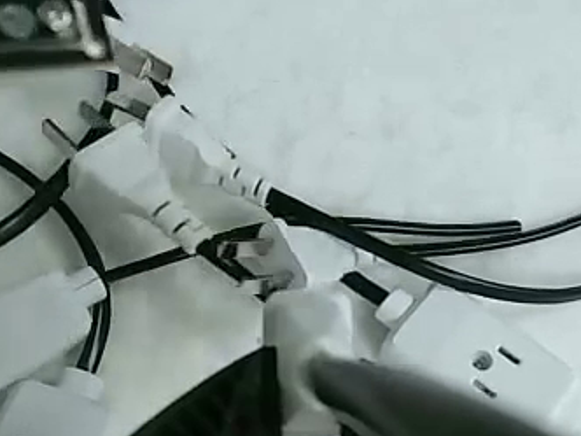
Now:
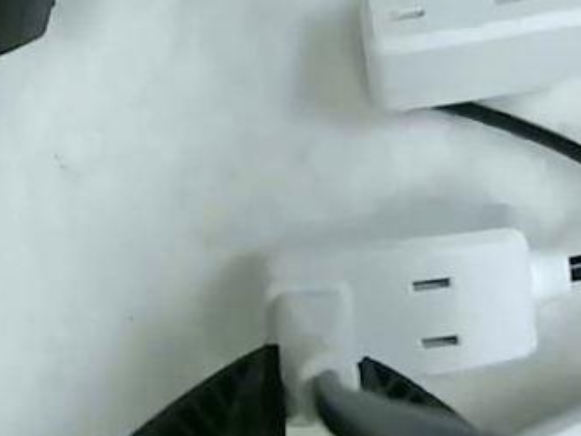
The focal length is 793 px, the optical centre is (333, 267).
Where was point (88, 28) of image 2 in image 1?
out of view
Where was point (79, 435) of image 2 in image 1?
out of view
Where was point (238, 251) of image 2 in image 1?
out of view
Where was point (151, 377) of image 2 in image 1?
out of view
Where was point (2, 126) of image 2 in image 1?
out of view
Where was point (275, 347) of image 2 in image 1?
on the gripper
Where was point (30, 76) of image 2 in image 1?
out of view
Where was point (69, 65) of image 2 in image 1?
out of view
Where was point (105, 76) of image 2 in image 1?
out of view
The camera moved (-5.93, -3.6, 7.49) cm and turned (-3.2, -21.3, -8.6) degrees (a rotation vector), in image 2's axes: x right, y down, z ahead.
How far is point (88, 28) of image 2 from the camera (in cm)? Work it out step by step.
Match in image 1: out of view, so can't triangulate
Depth by eye ≈ 20.9 cm
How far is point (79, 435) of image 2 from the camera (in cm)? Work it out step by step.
Match in image 1: out of view, so can't triangulate
Depth by eye ≈ 17.6 cm
